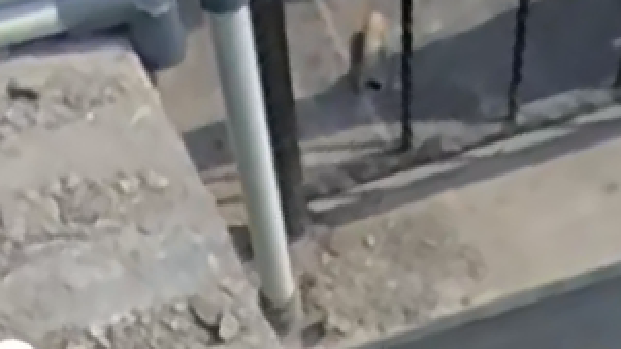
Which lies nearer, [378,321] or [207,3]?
[207,3]

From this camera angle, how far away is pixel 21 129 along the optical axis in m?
0.65

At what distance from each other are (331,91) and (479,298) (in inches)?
11.42

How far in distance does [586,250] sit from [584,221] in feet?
0.10

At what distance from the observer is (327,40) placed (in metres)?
1.22

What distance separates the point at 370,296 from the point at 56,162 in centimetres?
43.5

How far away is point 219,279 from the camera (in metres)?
0.59

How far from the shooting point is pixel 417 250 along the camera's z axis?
40.67 inches

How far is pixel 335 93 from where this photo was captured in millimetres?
1190

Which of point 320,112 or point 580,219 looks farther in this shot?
point 320,112

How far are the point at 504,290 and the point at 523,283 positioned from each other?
0.69 inches

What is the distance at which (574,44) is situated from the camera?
1094 mm

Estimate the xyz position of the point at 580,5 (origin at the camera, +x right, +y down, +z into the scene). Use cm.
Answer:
(26.8, -16.7, 116.5)

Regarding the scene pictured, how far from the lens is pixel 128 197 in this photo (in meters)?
0.62

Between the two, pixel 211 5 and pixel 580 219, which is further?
pixel 580 219

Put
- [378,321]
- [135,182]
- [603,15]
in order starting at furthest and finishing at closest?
[603,15], [378,321], [135,182]

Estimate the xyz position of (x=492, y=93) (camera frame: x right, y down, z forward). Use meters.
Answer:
(0.178, -0.078, 1.148)

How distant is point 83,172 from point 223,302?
0.361 ft

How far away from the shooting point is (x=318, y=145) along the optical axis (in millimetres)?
1145

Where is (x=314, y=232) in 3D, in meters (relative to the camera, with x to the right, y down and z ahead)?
(0.004, 0.052, 1.048)

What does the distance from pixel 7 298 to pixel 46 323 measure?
0.87 inches

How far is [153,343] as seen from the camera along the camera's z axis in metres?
0.57

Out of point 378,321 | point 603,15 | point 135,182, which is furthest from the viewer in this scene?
point 603,15
